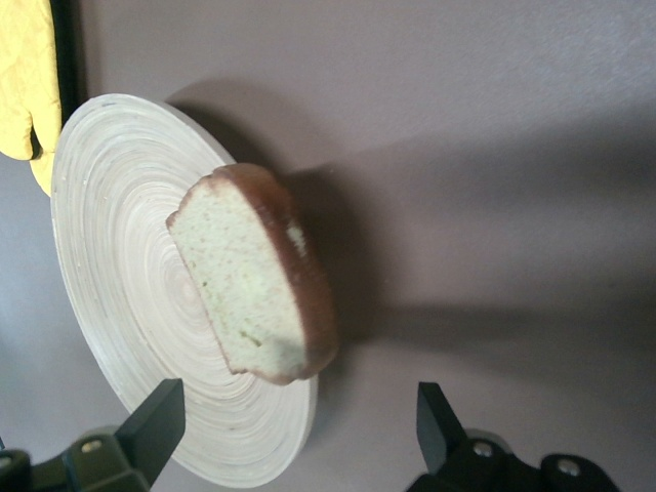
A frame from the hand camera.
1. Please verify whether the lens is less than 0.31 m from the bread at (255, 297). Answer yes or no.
Yes.
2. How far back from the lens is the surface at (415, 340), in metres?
0.219 m.
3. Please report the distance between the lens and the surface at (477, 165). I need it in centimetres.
17.6 cm.
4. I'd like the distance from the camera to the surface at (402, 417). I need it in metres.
0.238 m.
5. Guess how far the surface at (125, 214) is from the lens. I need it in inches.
13.1 in.
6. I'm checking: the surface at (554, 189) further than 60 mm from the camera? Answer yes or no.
Yes.
